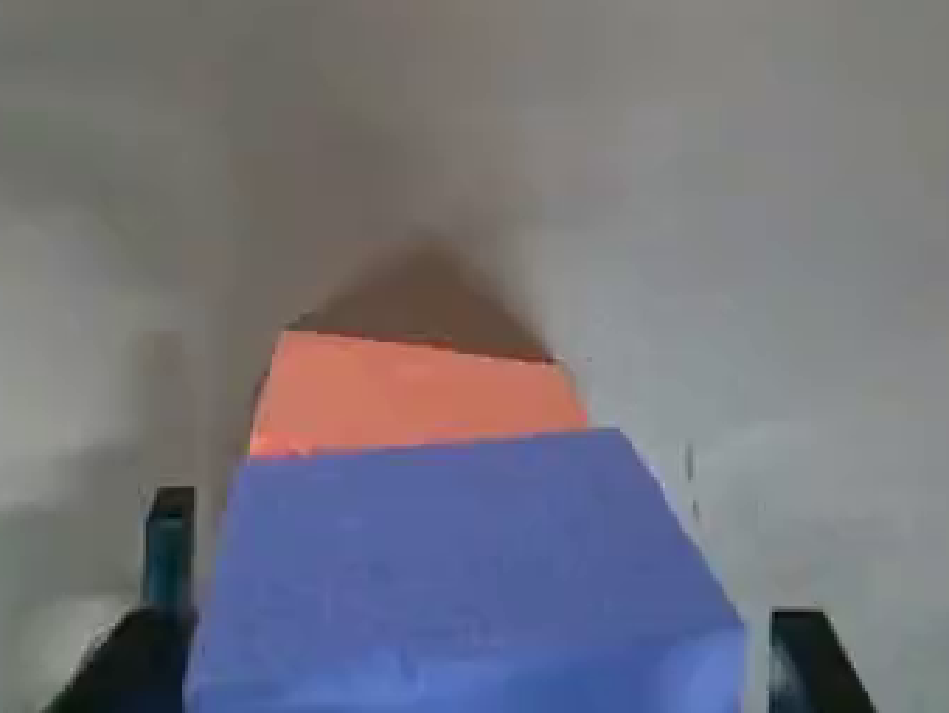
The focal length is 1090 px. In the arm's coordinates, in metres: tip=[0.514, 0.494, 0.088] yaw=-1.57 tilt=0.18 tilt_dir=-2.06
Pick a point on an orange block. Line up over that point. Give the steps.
Orange block: at (411, 394)
Where the gripper would land: (486, 626)
Error right in the image ≈ -0.009 m
Error up in the image ≈ 0.017 m
Image right, in the arm's axes = (cos(yaw), sin(yaw)) = (cos(-1.57), sin(-1.57)) = (0.001, -1.000)
Image up, in the arm's axes = (-sin(yaw), cos(yaw)) = (1.000, 0.001)
Move = error right * image right + error up * image up = -0.009 * (0.001, -1.000) + 0.017 * (1.000, 0.001) = (0.017, 0.009) m
New position = tip + move = (0.514, 0.494) + (0.017, 0.009) = (0.531, 0.503) m
Distance to move = sqrt(0.017^2 + 0.009^2) = 0.019 m
Lined up to begin with (within 0.02 m)? 0.019 < 0.02, so yes
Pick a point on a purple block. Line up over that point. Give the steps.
Purple block: at (456, 621)
Where the gripper would land: (486, 626)
Error right in the image ≈ -0.006 m
Error up in the image ≈ 0.021 m
Image right, in the arm's axes = (cos(yaw), sin(yaw)) = (cos(-1.57), sin(-1.57)) = (0.001, -1.000)
Image up, in the arm's axes = (-sin(yaw), cos(yaw)) = (1.000, 0.001)
Move = error right * image right + error up * image up = -0.006 * (0.001, -1.000) + 0.021 * (1.000, 0.001) = (0.021, 0.006) m
New position = tip + move = (0.514, 0.494) + (0.021, 0.006) = (0.535, 0.500) m
Distance to move = sqrt(0.021^2 + 0.006^2) = 0.022 m
Lined up to begin with (within 0.02 m)? 0.022 >= 0.02, so no
